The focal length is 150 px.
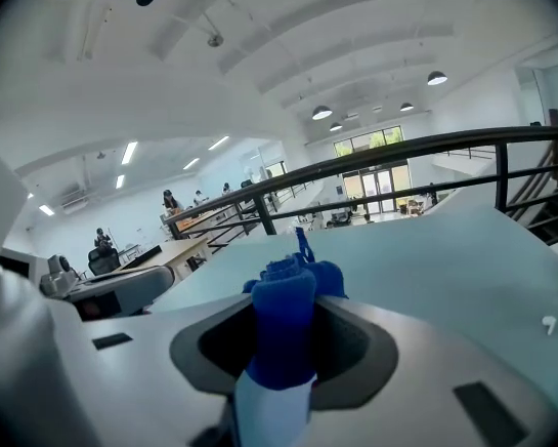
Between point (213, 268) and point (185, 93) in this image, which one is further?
point (185, 93)

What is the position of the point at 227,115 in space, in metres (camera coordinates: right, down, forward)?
(-1.139, -2.350, 2.829)

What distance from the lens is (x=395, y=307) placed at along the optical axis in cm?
22.4

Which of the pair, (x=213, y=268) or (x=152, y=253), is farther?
(x=152, y=253)

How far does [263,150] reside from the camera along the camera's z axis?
529.4 cm

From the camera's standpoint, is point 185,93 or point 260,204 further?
point 185,93

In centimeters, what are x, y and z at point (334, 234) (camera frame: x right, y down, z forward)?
(21.7, 4.3, 58.1)

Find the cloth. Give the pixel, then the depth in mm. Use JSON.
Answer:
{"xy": [287, 313], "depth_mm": 82}

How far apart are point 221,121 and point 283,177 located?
286.6 cm

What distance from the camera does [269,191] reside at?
0.93 meters

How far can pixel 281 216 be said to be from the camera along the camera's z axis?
1013 mm

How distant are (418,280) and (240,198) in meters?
1.03

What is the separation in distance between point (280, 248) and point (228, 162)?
6053 mm

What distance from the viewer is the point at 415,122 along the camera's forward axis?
13.180 feet

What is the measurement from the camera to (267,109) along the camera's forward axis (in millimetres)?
4185

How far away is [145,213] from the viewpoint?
15.456 ft

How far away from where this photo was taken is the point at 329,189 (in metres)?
7.00

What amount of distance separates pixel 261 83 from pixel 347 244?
4925 millimetres
